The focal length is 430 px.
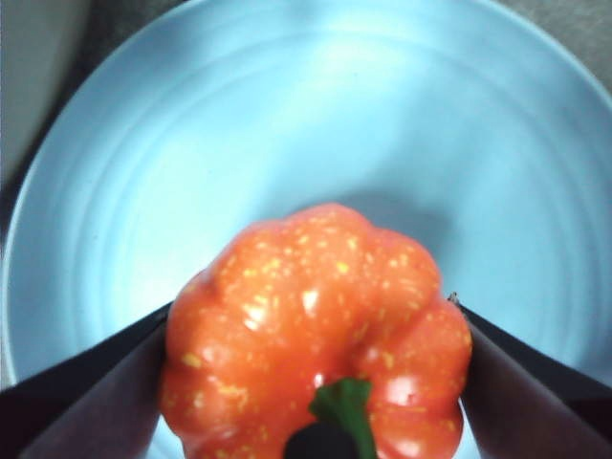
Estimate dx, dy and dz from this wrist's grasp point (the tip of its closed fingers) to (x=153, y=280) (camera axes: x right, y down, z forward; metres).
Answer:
(-0.058, -0.007, 0.022)

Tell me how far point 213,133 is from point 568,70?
11.3 centimetres

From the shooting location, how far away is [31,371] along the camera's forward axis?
0.140 m

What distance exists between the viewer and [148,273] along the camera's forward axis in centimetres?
15.6

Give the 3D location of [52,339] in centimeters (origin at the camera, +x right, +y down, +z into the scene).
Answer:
(-8.8, 3.8, 14.6)

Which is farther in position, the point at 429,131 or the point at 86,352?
the point at 429,131

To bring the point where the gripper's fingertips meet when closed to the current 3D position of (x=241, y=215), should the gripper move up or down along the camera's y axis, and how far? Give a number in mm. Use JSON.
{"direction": "up", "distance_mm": 30}

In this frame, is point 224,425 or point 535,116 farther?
point 535,116

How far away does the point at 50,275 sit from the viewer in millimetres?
145

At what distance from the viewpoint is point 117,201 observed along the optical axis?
0.492 ft

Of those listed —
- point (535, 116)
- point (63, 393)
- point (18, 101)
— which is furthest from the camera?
point (535, 116)

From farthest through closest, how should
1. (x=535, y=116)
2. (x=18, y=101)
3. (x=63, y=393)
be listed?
(x=535, y=116) → (x=18, y=101) → (x=63, y=393)

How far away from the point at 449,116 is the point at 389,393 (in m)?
0.096

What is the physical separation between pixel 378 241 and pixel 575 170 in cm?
7.6

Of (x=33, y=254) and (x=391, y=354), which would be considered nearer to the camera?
(x=391, y=354)

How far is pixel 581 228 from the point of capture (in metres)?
0.142

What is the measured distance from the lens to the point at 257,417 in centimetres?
9.1

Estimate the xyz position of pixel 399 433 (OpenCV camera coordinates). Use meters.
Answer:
(0.018, 0.044, 0.093)

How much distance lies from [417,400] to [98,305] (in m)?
0.116

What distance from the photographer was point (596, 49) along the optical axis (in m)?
0.151

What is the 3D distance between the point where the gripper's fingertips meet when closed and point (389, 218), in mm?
44

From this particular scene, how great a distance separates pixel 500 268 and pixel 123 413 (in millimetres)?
123

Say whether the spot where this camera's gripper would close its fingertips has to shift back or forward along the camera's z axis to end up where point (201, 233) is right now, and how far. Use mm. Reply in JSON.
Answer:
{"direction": "forward", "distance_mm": 22}

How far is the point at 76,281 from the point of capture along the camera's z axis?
0.150 m

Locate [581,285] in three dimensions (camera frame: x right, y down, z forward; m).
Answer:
(0.089, 0.019, 0.144)

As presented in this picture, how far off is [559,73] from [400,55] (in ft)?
0.156

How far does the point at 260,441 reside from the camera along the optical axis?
8.9 centimetres
